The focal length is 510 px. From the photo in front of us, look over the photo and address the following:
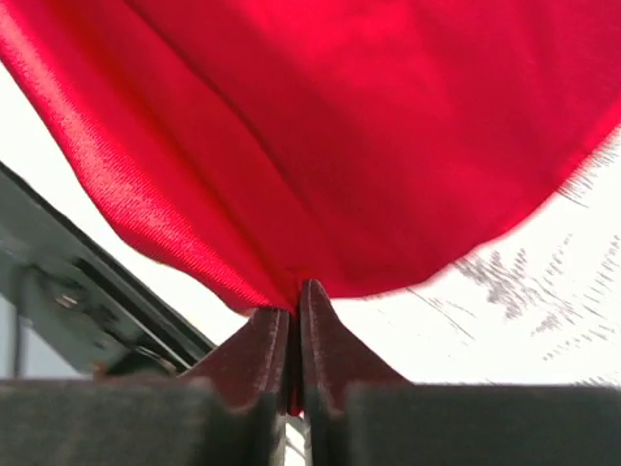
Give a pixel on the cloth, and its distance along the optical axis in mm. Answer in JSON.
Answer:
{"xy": [380, 77], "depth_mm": 217}

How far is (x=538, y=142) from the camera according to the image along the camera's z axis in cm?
20.4

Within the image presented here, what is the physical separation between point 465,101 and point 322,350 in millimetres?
150

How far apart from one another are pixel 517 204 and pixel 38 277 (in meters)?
0.341

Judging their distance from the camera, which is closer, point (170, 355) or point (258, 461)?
point (258, 461)

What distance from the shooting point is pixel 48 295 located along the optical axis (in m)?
0.389

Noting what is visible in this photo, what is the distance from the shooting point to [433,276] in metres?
0.249

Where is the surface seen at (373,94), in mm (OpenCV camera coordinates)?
(27, -60, 221)

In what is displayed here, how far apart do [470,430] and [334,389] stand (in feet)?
0.135

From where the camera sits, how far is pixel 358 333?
284 millimetres

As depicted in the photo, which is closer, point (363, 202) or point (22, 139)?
point (363, 202)

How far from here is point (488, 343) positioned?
25.5cm

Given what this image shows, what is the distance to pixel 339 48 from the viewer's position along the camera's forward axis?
0.218m

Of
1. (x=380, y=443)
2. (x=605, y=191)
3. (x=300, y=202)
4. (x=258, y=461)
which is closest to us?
(x=380, y=443)

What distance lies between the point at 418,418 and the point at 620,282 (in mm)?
220

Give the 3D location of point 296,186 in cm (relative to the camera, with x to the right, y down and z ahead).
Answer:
(-0.7, -2.3, 25.1)

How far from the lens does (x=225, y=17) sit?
0.229 metres

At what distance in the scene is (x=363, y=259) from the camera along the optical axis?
25.4cm
